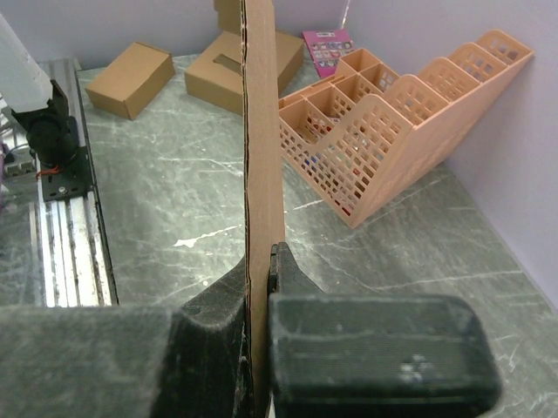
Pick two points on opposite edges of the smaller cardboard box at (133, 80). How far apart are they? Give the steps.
True size ≈ 11.5 cm
Endpoints: (113, 61), (152, 99)
Apparent size = √((152 − 113)² + (99 − 61)²) = 54 px
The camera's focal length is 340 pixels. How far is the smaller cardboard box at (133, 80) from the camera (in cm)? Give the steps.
Depth = focal length × true size ÷ apparent size = 340 × 11.5 ÷ 54 = 72.4 cm
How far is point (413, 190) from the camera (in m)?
0.73
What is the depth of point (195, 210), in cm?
63.6
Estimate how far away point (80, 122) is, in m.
0.71
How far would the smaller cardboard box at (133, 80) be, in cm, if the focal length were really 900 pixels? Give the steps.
Depth = focal length × true size ÷ apparent size = 900 × 11.5 ÷ 54 = 191.7 cm
